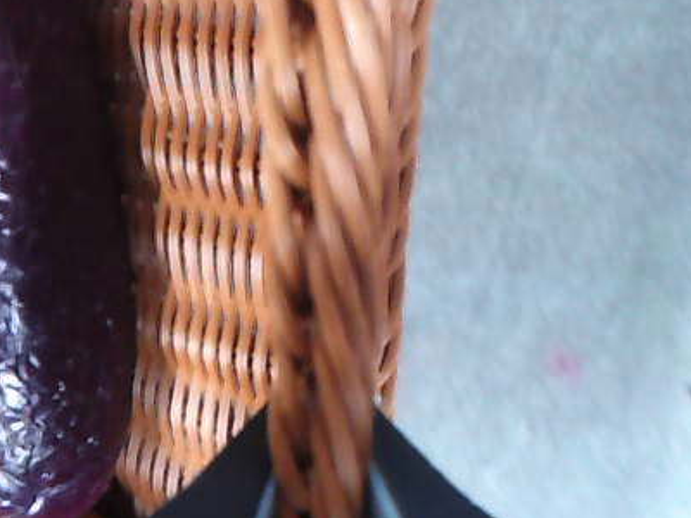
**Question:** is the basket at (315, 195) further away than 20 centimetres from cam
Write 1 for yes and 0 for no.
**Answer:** 0

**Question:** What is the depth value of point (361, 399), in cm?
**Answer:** 10.1 centimetres

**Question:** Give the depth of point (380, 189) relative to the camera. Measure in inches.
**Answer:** 3.7 inches

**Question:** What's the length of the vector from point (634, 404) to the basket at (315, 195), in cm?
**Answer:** 18.1 centimetres

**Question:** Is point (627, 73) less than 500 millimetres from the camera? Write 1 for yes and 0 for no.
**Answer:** 1

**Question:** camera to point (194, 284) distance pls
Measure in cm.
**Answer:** 17.6 centimetres

